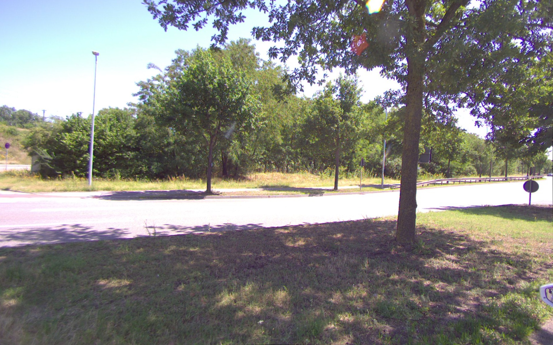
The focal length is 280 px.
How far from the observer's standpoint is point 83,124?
23341 millimetres

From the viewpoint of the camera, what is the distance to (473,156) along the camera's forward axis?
4526 centimetres

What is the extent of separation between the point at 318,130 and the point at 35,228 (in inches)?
836

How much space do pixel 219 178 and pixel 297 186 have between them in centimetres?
662

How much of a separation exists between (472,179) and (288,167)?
30.4 metres

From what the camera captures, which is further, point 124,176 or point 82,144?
point 124,176

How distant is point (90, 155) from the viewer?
1953 centimetres

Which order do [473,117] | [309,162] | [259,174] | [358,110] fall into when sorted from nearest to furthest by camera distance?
[473,117] < [358,110] < [259,174] < [309,162]

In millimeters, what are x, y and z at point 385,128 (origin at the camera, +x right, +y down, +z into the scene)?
(3274, -1363, 8690)

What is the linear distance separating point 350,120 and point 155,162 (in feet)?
56.0

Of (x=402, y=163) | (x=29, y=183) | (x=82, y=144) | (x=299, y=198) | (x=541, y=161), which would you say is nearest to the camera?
(x=402, y=163)

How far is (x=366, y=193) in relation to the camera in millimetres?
21786

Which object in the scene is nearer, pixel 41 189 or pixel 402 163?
pixel 402 163

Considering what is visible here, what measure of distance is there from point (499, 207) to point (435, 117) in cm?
748

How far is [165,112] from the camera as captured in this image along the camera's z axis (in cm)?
1685

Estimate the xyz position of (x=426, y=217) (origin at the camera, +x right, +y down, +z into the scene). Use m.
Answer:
(4.59, 1.27, 8.79)

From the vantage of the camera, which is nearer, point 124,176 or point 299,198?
point 299,198

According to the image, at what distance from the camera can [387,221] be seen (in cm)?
784

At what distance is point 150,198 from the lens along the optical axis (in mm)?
14707

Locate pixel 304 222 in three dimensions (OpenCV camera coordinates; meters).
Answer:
(0.77, 1.38, 8.49)

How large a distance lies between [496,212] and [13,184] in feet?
87.3

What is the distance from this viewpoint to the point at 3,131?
48715mm

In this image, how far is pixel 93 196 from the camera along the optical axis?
49.6 feet
